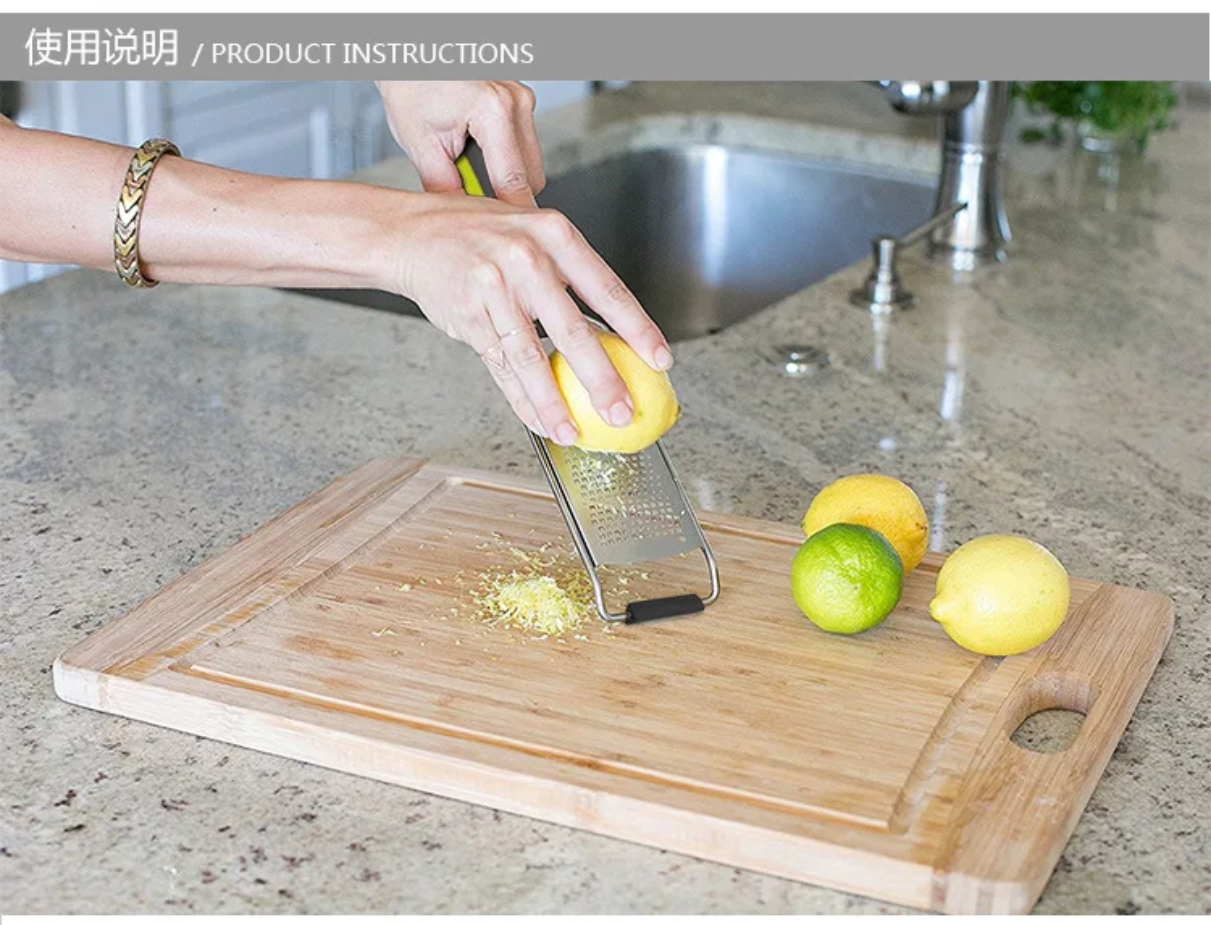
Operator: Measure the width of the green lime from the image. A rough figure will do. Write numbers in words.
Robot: two inches
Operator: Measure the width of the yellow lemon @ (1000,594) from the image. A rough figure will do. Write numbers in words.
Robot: three inches
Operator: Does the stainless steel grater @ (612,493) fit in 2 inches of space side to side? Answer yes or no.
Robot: no
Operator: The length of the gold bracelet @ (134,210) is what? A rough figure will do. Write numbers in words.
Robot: three inches
